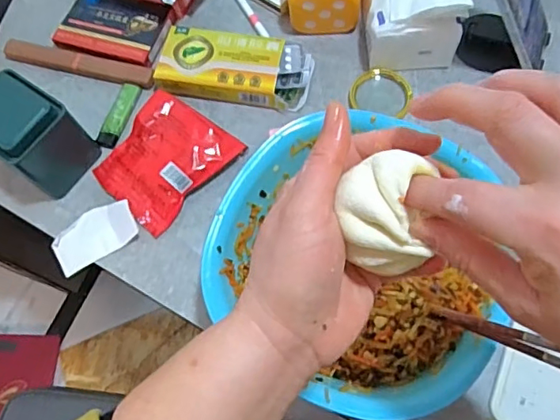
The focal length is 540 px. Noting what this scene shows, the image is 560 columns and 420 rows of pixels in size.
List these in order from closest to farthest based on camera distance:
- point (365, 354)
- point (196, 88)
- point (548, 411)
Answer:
1. point (365, 354)
2. point (548, 411)
3. point (196, 88)

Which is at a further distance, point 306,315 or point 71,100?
point 71,100

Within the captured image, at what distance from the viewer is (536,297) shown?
217 millimetres

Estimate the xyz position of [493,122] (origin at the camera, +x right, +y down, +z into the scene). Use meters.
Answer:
(0.085, -0.035, 0.211)

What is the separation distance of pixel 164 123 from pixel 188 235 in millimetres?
126

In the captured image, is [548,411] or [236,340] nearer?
[236,340]

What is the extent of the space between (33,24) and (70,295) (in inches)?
32.00

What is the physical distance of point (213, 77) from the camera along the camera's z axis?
0.610 meters

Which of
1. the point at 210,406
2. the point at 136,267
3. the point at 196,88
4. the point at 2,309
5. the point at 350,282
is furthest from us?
the point at 2,309

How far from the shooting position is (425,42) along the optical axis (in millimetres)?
585

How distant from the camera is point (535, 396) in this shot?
1.610ft

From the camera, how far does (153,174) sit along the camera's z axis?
0.581 meters

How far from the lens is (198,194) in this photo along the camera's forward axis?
22.88 inches

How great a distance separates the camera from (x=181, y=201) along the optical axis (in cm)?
57.7

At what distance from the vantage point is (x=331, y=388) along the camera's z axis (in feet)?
1.374

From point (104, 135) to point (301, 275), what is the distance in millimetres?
436

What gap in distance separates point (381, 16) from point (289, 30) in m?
0.135

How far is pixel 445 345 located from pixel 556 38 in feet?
1.384

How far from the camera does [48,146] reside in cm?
58.5

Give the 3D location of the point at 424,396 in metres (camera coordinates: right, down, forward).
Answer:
(0.110, 0.141, 0.415)

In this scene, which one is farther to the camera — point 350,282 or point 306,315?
point 350,282

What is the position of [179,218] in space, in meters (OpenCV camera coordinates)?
(-0.106, 0.008, 0.575)

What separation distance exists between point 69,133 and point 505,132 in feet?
1.639
